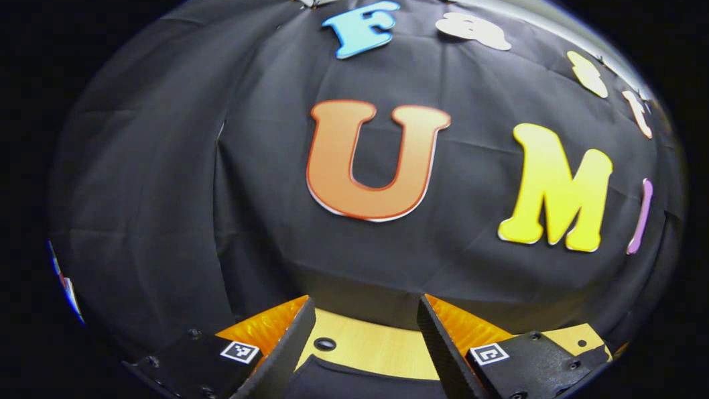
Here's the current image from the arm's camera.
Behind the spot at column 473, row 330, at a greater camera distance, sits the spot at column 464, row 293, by 28.9 cm.
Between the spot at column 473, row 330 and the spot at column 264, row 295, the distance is 62.0 cm.
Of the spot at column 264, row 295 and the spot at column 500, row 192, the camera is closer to the spot at column 500, row 192.
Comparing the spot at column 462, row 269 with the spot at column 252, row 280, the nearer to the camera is the spot at column 462, row 269.
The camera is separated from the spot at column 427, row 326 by 10.2 cm.
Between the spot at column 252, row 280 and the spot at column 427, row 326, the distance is 57.6 cm.
